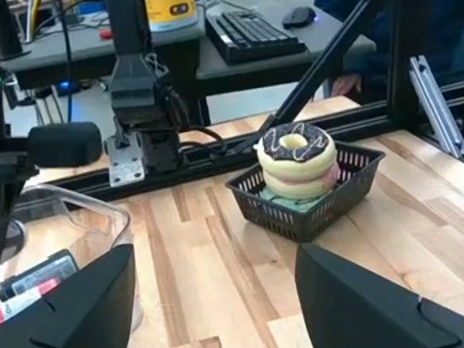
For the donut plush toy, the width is 0.075 m.
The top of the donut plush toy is 0.094 m above the table.
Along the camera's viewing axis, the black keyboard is 0.910 m out.
